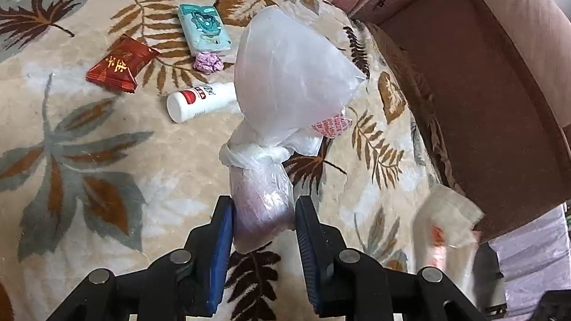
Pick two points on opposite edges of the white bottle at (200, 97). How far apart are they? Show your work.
Physical span ≈ 2.8 cm
Edge pixels: (197, 86), (205, 113)
Span in the image = sqrt((205 - 197)^2 + (113 - 86)^2) = 28 px
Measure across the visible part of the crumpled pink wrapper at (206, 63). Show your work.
Physical span ≈ 3.5 cm
Edge pixels: (193, 63), (223, 63)
Span in the image = 223 - 193 = 30 px
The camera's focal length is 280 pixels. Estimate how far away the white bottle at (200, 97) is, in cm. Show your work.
Distance from the camera = focal length * physical span / span in the image = 280 * 2.8 / 28 = 28.0 cm
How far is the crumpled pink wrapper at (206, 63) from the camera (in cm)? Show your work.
Distance from the camera = focal length * physical span / span in the image = 280 * 3.5 / 30 = 32.7 cm
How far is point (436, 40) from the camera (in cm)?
65.1
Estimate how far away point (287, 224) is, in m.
0.115
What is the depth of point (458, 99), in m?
0.595
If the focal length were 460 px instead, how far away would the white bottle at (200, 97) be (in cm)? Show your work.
Distance from the camera = focal length * physical span / span in the image = 460 * 2.8 / 28 = 46.0 cm
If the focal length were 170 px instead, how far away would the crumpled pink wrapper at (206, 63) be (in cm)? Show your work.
Distance from the camera = focal length * physical span / span in the image = 170 * 3.5 / 30 = 19.8 cm
